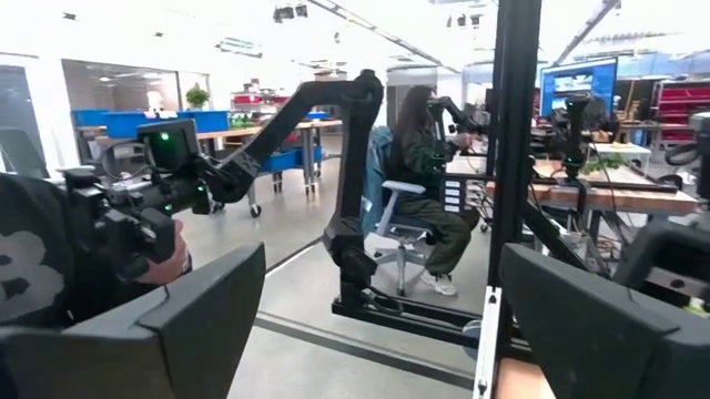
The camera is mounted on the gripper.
> What's the distance from my viewpoint to the spot at (58, 80)? Give it in m.
3.95m
> From the camera's point of view, which is nearer: the spot at (436, 264) or the spot at (34, 70)?
The spot at (436, 264)
> I'd like the distance from the camera to the spot at (489, 315). Give it in m.
0.49m
